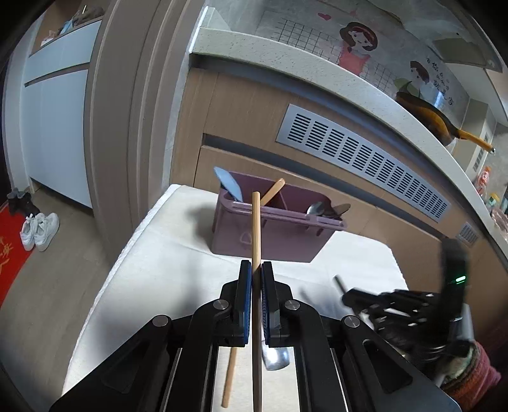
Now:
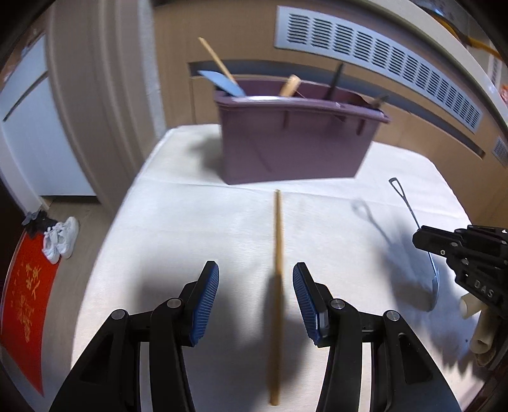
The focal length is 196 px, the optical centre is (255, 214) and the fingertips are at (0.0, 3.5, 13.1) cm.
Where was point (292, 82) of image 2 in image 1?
[278, 184]
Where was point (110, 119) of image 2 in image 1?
[130, 166]
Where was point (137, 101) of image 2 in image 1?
[155, 158]
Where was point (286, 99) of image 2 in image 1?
[268, 209]
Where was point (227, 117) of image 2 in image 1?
[225, 213]
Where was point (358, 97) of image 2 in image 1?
[328, 201]
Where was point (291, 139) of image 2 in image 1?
[267, 234]
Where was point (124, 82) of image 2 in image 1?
[150, 141]
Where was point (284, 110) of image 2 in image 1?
[264, 218]
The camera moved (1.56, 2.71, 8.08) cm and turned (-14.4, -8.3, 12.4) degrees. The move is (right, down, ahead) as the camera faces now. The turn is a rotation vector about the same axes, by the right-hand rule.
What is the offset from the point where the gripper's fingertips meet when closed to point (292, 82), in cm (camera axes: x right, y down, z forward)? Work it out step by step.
Same point in image 1: (278, 184)
Lens distortion: too large to triangulate
Depth ≈ 18.9 cm
Right of the camera ≈ 4.4 cm
Down from the camera ≈ -15.5 cm
From the fingertips = (right, down, depth) - fingertips = (4.4, -15.5, 18.9) - (0.0, 3.5, 13.1) = (4.4, -19.0, 5.8) cm
Is that point where the fingertips would close? no
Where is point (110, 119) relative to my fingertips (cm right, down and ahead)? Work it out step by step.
Same point in image 1: (130, 166)
Lens distortion: too large to triangulate
Depth ≈ 19.0 cm
Right of the camera ≈ -19.9 cm
Down from the camera ≈ -13.1 cm
From the fingertips = (right, down, depth) - fingertips = (-19.9, -13.1, 19.0) - (0.0, 3.5, 13.1) = (-19.9, -16.6, 5.9) cm
Is that point where the fingertips would close? no
